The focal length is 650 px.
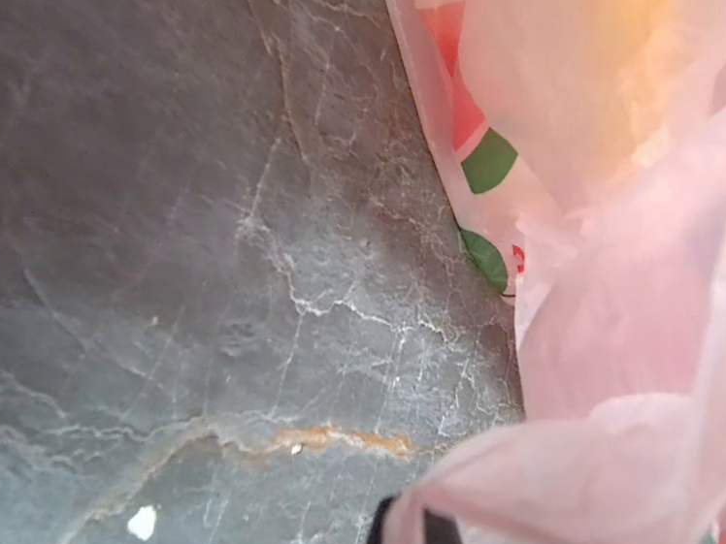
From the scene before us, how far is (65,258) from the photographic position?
12.3 centimetres

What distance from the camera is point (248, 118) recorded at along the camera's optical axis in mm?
142

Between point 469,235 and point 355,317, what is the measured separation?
0.05 metres

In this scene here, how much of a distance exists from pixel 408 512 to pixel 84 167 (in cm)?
7.8

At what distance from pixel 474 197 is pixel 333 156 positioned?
5.1cm

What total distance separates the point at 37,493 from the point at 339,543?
83 mm

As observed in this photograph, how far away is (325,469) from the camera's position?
0.18m

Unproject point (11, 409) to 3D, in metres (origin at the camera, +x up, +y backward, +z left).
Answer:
(-0.021, -0.123, 0.060)

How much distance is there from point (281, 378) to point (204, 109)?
6.2 centimetres

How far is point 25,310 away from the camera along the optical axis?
0.12m

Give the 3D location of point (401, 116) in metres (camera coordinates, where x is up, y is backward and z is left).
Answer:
(0.040, -0.173, -0.011)

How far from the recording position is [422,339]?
196mm

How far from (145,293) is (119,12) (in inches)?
1.99

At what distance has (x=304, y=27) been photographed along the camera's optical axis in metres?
0.15

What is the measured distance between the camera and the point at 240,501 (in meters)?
0.16

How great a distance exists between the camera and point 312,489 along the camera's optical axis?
177 mm

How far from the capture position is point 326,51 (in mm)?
152

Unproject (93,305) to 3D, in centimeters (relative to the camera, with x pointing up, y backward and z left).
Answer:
(-0.5, -12.8, 4.9)
